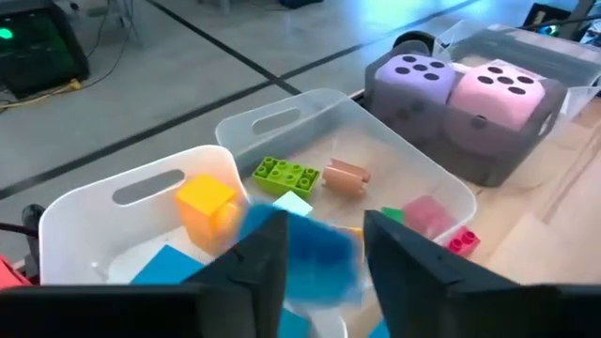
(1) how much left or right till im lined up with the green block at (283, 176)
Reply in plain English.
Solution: Probably 3.1 cm to the left.
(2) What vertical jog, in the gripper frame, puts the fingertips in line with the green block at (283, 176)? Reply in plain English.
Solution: It's 5.7 cm down in the gripper's frame.
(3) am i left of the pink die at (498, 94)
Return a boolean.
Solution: True
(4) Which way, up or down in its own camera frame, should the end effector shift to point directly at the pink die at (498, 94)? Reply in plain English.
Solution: That's a move up.
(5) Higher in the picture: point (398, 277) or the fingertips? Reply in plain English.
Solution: In the picture, the fingertips appear higher than point (398, 277).
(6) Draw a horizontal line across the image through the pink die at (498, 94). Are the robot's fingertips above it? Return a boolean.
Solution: False.
